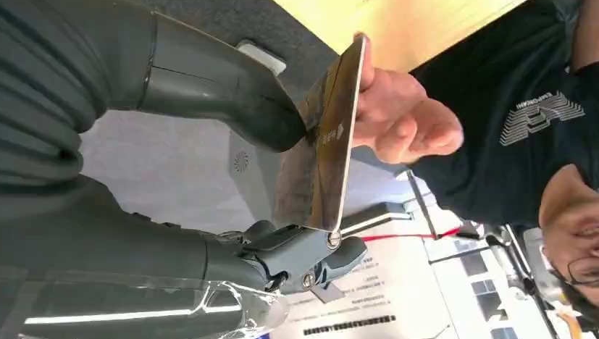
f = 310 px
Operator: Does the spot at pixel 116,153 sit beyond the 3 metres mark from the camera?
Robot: no
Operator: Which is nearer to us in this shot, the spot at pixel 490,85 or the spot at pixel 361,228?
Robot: the spot at pixel 490,85
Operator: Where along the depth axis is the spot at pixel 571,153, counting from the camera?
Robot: 0.71 metres
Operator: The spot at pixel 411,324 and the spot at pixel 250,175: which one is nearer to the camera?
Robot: the spot at pixel 250,175
